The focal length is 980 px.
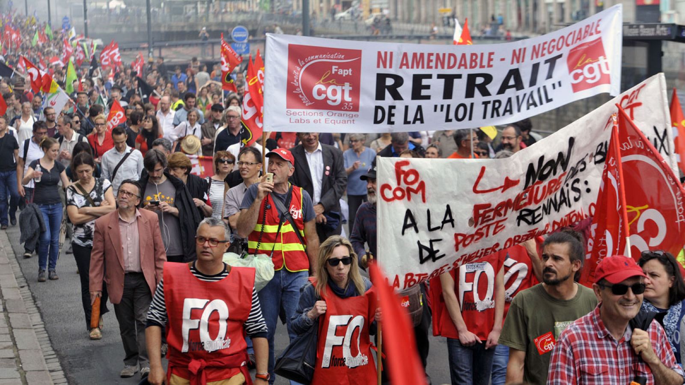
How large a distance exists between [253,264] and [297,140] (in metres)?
6.94

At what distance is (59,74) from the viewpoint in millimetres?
29375

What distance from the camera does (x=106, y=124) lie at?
14.3 m

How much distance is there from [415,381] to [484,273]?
4.08 m

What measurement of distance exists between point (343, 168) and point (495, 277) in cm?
315

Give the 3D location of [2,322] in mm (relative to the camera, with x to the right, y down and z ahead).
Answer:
(-3136, 1200, 9062)

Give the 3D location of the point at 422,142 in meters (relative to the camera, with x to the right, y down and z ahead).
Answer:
(1.16, -0.72, 14.21)

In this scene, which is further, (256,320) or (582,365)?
(256,320)

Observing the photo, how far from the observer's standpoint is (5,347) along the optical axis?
8.23 meters

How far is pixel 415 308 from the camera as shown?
600 cm

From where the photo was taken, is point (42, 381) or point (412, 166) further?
point (42, 381)

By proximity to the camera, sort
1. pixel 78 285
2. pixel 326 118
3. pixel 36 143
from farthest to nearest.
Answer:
pixel 36 143 → pixel 78 285 → pixel 326 118

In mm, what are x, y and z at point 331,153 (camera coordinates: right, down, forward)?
(-99, -350, 8875)

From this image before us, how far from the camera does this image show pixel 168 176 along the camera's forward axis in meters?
7.90

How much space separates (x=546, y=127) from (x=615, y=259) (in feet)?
50.0

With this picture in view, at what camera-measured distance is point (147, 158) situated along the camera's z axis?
25.2 ft

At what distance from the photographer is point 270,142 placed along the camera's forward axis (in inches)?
434

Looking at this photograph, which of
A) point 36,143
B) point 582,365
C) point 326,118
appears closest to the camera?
point 582,365

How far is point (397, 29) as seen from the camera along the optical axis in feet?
238

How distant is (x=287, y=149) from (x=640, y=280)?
24.8ft

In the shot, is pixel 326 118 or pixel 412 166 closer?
pixel 412 166

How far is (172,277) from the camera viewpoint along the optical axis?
5.17m

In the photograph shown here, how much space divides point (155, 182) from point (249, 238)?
4.17ft
